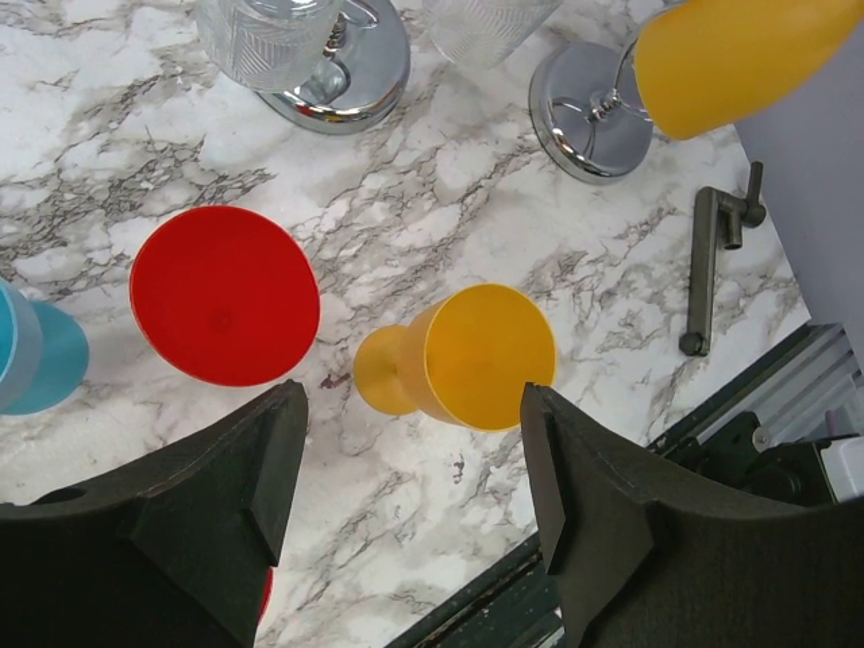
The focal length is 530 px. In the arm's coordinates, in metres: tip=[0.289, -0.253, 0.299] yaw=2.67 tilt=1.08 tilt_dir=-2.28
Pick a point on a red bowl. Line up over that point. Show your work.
Red bowl: at (223, 286)
Going straight down, the gripper lands at: (279, 407)
Error right in the picture ≈ -0.049 m
Error up in the picture ≈ 0.055 m
Picture right, in the arm's axes = (cos(yaw), sin(yaw)) = (cos(2.67), sin(2.67)) = (-0.891, 0.454)
Picture up, in the arm's axes = (-sin(yaw), cos(yaw)) = (-0.454, -0.891)
Move = error right * picture right + error up * picture up = -0.049 * (-0.891, 0.454) + 0.055 * (-0.454, -0.891) = (0.019, -0.071) m
Target = tip + move = (0.289, -0.253) + (0.019, -0.071) = (0.308, -0.324) m
Distance to move = sqrt(0.019^2 + (-0.071)^2) = 0.073 m
Lined up before the move (within 0.02 m)? 0.073 >= 0.02, so no
